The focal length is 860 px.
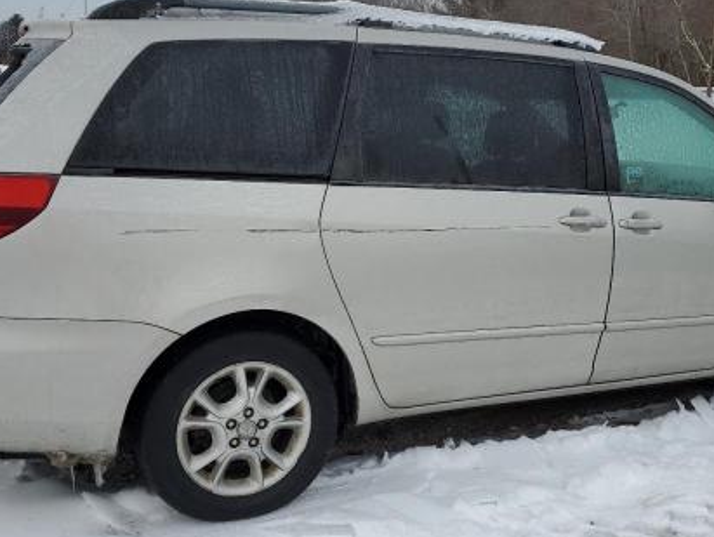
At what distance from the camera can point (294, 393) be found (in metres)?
3.07

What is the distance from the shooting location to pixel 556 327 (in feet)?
11.4

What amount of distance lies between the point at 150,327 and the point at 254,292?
0.35 meters

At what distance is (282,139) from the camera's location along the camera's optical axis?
3.03 m

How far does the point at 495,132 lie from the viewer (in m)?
3.41

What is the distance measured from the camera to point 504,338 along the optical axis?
3378 mm

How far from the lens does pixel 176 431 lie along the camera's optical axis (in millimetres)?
2904

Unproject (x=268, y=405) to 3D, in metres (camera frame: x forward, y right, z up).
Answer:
(3.05, -0.31, -0.48)

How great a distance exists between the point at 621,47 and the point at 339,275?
54605 mm

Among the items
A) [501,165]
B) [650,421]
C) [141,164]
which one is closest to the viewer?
[141,164]

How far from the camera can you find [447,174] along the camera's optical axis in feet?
10.7

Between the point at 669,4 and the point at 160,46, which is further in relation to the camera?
the point at 669,4

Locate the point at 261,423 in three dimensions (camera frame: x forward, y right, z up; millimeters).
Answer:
(3033, -334, -542)

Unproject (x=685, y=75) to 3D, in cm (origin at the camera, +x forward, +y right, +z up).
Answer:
(4707, 1819, 1069)

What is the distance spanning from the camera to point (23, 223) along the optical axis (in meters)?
2.69

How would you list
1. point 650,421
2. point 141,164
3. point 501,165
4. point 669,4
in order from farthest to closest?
1. point 669,4
2. point 650,421
3. point 501,165
4. point 141,164

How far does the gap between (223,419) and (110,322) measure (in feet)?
1.69

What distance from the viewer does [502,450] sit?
3.67 m

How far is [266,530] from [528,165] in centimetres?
172

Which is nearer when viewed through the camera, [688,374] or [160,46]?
[160,46]

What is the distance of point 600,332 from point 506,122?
969 millimetres

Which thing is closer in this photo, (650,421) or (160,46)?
(160,46)

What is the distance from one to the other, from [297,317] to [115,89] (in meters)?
0.97
